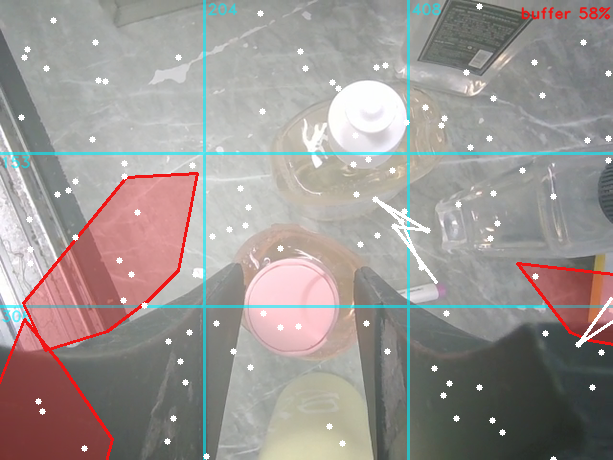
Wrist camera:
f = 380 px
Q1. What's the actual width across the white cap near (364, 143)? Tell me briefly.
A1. Something like 2.9 cm.

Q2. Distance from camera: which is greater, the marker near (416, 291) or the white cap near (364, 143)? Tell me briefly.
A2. Probably the marker.

